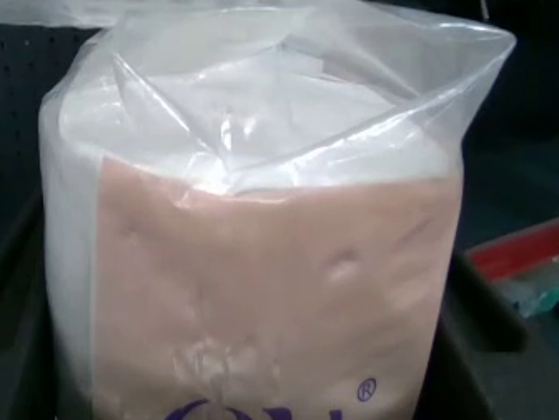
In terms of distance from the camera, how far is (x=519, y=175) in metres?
0.805

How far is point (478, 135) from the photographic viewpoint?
34.11 inches

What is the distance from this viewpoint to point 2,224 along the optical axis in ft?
1.734

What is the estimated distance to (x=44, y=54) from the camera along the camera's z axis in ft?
1.761

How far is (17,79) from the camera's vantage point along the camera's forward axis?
21.07 inches

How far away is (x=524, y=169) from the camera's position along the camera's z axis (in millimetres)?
821

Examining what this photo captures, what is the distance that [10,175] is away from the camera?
1.897 ft
